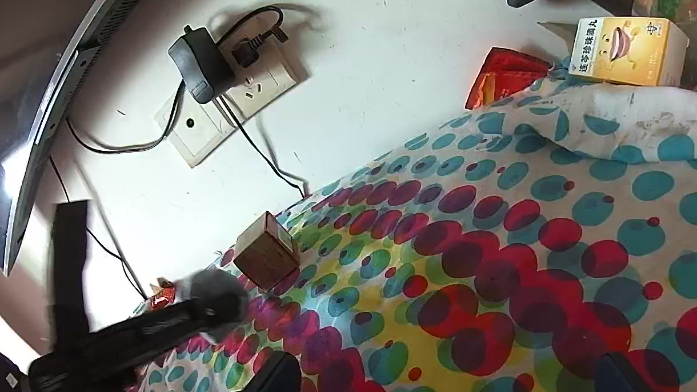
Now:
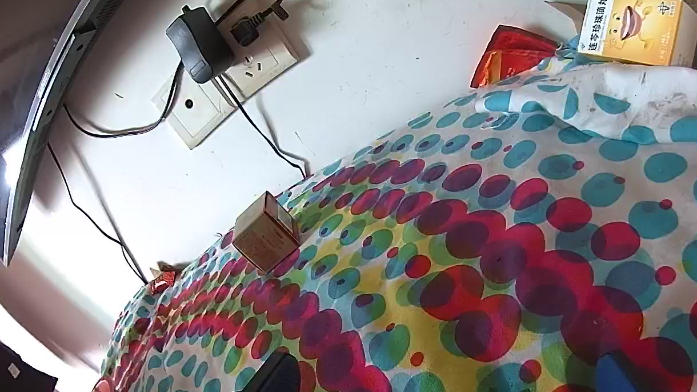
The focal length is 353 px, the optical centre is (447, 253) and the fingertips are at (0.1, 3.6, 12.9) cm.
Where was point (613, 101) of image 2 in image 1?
[602, 122]
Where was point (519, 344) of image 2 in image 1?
[512, 359]
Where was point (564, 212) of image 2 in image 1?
[555, 232]
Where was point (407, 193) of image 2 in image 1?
[404, 214]
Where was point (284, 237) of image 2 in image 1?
[284, 256]
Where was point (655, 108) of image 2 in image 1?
[643, 128]
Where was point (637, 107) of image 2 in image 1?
[626, 127]
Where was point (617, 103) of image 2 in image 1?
[606, 124]
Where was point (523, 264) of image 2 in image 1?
[516, 283]
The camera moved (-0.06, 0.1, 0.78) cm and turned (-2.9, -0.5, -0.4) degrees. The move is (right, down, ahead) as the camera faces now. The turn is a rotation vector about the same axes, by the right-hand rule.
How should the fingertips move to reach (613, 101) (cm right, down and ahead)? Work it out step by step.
In image 1: (602, 122)
Lens distortion: too large to triangulate
Depth by eye ≈ 18.5 cm
Right of the camera ≈ 10.2 cm
Down from the camera ≈ -9.3 cm
Offset = (right, down, depth) - fingertips = (10.2, -9.3, 18.5) - (0.1, 3.6, 12.9) = (10.1, -12.9, 5.6) cm
Between the fingers? no
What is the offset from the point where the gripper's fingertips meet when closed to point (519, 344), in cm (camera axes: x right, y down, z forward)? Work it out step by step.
In image 1: (512, 359)
Lens distortion: small
Without the rotation = (512, 359) rotated by (2.9, 0.5, 0.4) degrees = (514, 340)
Parallax in x = 514 - 519 = -5 px, too small to triangulate
Depth by eye ≈ 13.7 cm
Right of the camera ≈ 2.9 cm
Down from the camera ≈ 3.7 cm
Offset = (right, down, depth) - fingertips = (2.9, 3.7, 13.7) - (0.1, 3.6, 12.9) = (2.8, 0.1, 0.8) cm
Between the fingers? maybe
